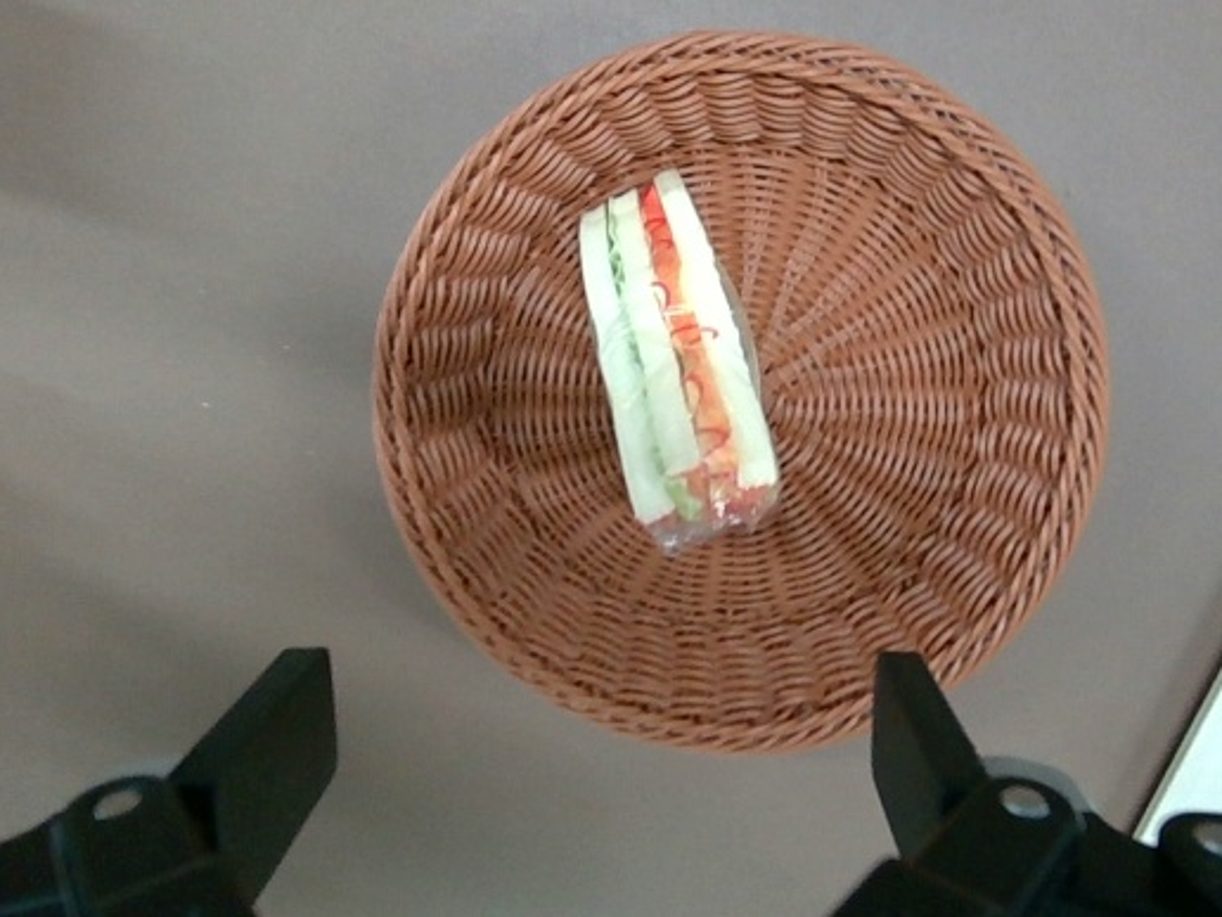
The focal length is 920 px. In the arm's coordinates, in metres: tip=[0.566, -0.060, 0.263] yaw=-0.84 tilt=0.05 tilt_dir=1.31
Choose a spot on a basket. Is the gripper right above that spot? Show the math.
Basket: at (905, 264)
Going straight down, the gripper lands at: (650, 484)
Offset right in the picture ≈ 0.104 m
Offset up in the picture ≈ 0.068 m
Picture right, in the arm's axes = (cos(yaw), sin(yaw)) = (cos(-0.84), sin(-0.84)) = (0.667, -0.745)
Picture up, in the arm's axes = (-sin(yaw), cos(yaw)) = (0.745, 0.667)
Move = offset right * picture right + offset up * picture up = 0.104 * (0.667, -0.745) + 0.068 * (0.745, 0.667) = (0.120, -0.032) m
Target = tip + move = (0.566, -0.060) + (0.120, -0.032) = (0.686, -0.092) m
Length of the move = sqrt(0.120^2 + (-0.032)^2) = 0.124 m
Lined up (within 0.02 m)? 0.124 >= 0.02, so no
